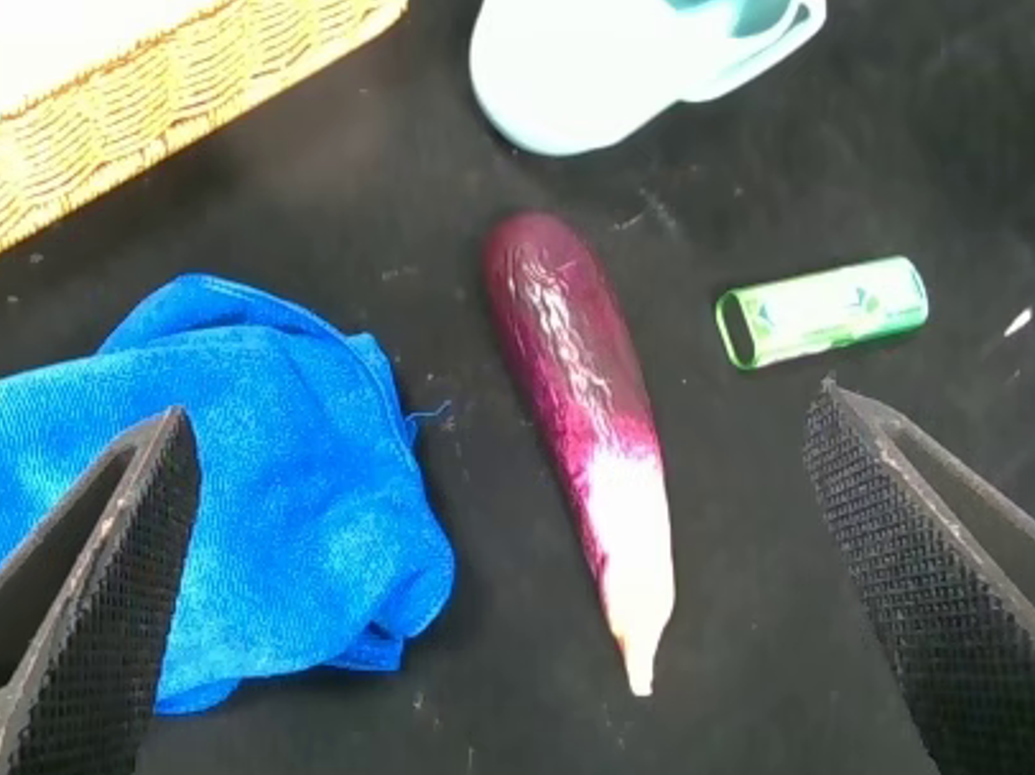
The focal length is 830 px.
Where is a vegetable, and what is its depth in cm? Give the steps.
Location: (572, 363)
Edges: (524, 216), (662, 629)
Size in the image = √((662 - 524)² + (629 - 216)²) = 435 px
Actual size ≈ 15.3 cm
Distance = focal length · actual size / size in the image = 830 · 15.3 / 435 = 29.2 cm
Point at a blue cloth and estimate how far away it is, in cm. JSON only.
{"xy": [317, 567], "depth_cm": 23.7}
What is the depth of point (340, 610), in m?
0.234
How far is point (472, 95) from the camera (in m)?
0.341
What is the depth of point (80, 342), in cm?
28.8
